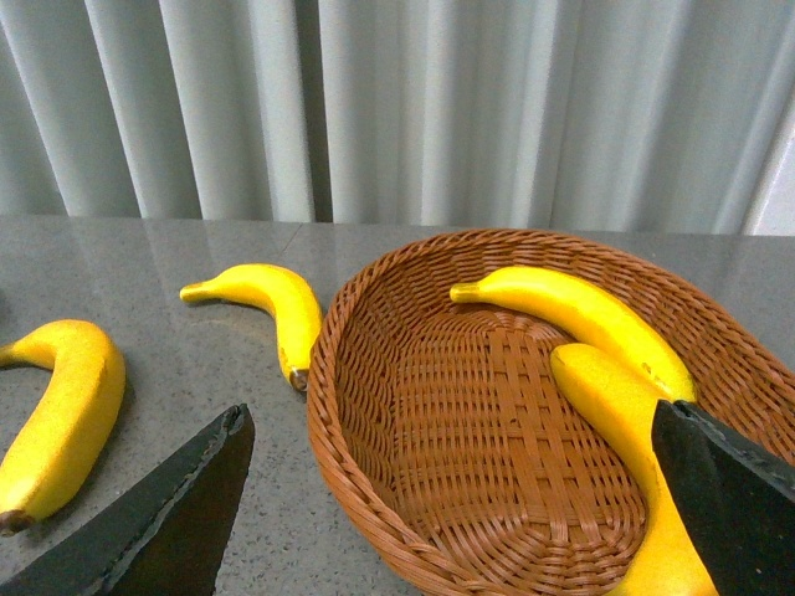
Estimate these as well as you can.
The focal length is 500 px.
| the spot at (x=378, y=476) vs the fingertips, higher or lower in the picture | Lower. |
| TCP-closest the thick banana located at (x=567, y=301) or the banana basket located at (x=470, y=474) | The banana basket. |
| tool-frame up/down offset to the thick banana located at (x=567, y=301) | 11.5 cm down. |
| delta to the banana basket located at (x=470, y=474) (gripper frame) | 3.1 cm right, 14.9 cm down, 11.3 cm forward. |
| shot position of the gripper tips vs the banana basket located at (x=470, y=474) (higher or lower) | Higher. |
